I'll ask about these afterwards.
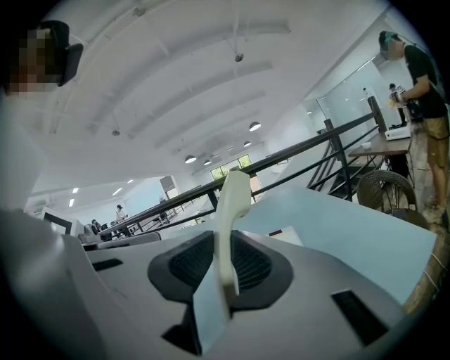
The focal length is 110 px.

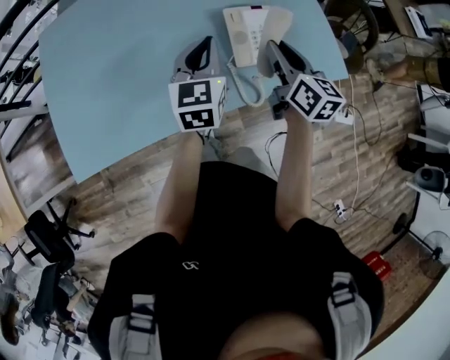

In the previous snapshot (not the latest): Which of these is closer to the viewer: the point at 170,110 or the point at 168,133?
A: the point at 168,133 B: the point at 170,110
B
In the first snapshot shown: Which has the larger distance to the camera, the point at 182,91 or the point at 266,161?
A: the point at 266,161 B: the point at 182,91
B
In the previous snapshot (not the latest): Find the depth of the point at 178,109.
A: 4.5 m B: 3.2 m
B
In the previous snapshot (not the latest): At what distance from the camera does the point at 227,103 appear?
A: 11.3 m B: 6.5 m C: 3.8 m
C
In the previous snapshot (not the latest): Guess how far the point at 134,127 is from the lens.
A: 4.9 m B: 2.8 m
B
